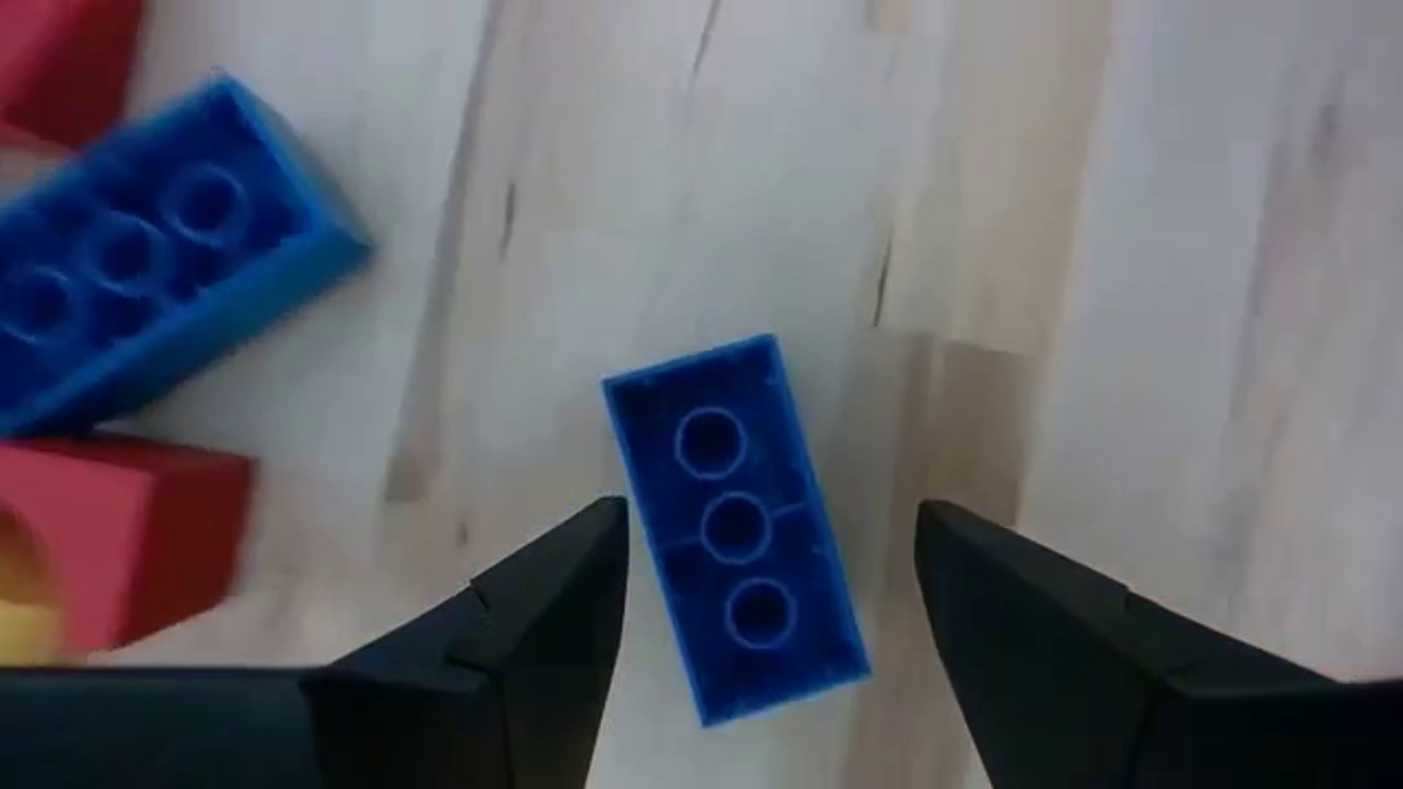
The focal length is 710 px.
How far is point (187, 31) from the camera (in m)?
0.142
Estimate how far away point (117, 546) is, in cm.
11.4
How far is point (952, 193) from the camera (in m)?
0.154
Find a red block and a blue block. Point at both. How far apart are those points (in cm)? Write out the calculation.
Red block: at (128, 505), depth ≈ 11.4 cm
Blue block: at (704, 417), depth ≈ 13.0 cm
Difference across the image ≈ 9.4 cm
Depth difference = 13.0 − 11.4 = 1.6 cm
Total distance = √(difference across the image² + depth difference²) = √(9.4² + 1.6²) = 9.5 cm
